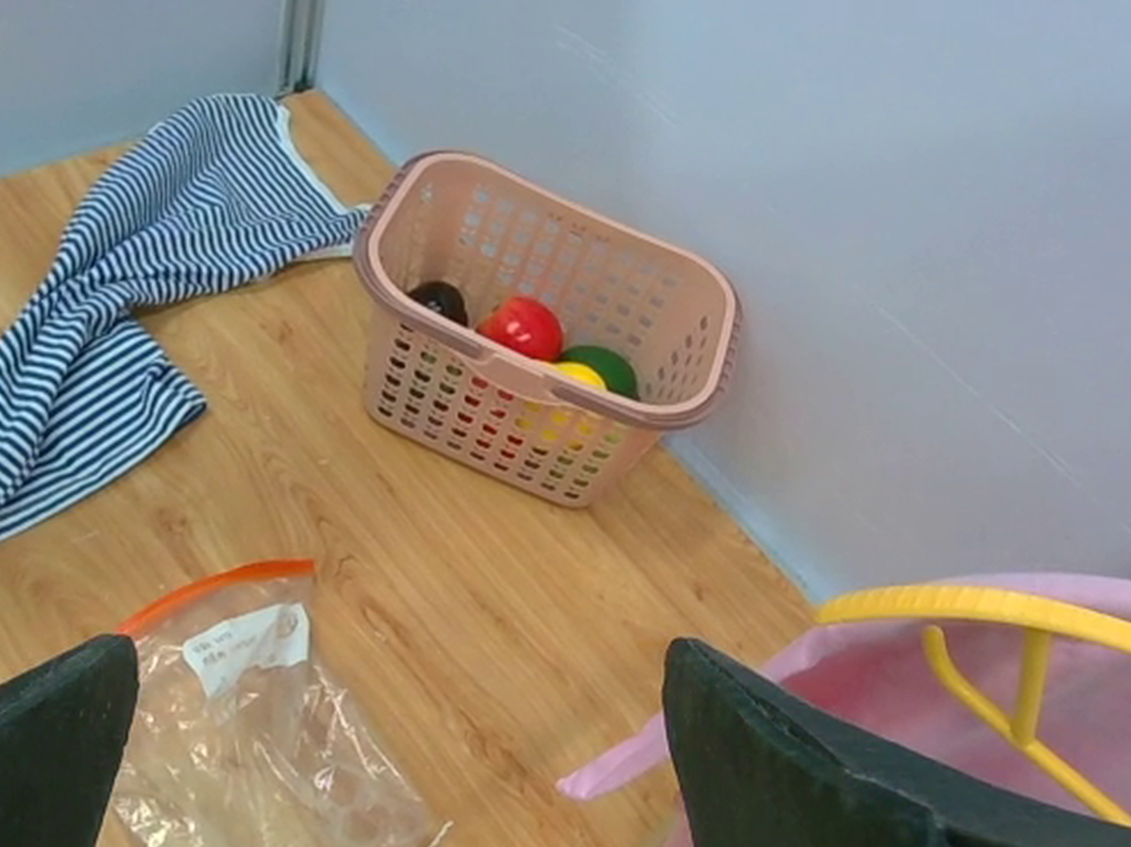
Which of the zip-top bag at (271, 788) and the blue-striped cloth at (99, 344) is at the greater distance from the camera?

The blue-striped cloth is further.

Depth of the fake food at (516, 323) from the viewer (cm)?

That's 78.5 cm.

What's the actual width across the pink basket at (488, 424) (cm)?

That'd be about 28.1 cm.

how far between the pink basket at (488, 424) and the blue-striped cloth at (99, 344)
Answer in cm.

That's roughly 32.4 cm.

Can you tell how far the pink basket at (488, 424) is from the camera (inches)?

Somewhere near 28.5 in.

